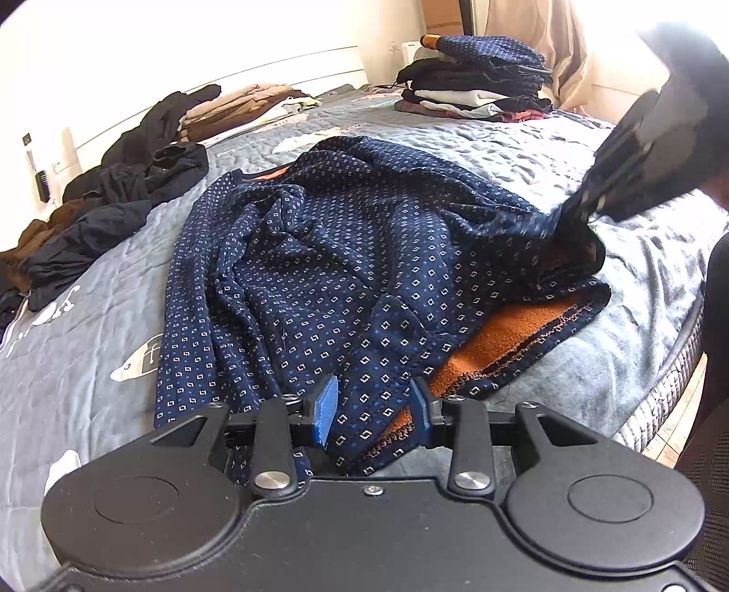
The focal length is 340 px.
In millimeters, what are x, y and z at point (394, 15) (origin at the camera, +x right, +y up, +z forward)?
(140, 1845, 1624)

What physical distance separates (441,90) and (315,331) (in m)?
0.874

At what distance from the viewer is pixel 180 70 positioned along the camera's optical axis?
1.262 meters

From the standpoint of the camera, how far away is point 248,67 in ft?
4.687

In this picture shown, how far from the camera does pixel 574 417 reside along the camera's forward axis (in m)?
0.167

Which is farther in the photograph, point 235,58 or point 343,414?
point 235,58

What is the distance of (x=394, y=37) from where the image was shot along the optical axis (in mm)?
1705

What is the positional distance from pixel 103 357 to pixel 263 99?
1.418 m

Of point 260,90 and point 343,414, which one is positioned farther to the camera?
point 260,90

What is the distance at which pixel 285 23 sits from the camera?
4.578 ft

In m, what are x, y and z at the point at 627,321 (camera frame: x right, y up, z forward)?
(0.196, -0.015, 0.209)

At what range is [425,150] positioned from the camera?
0.602 m

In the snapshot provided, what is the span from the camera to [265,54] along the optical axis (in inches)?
56.49

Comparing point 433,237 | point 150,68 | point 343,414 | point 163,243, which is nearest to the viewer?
point 343,414

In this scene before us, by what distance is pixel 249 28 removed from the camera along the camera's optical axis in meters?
1.322

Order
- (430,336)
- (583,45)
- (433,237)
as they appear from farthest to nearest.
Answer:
(583,45) > (433,237) > (430,336)

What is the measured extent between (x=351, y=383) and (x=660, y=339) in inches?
9.41

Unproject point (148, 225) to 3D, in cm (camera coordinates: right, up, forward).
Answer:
(-45.2, 15.4, 57.0)

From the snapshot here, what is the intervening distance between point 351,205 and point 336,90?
164.1cm

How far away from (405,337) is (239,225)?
26.0 centimetres

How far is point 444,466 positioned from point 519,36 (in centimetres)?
191.6

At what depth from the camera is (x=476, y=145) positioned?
1.912ft

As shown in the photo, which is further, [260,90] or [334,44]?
[334,44]
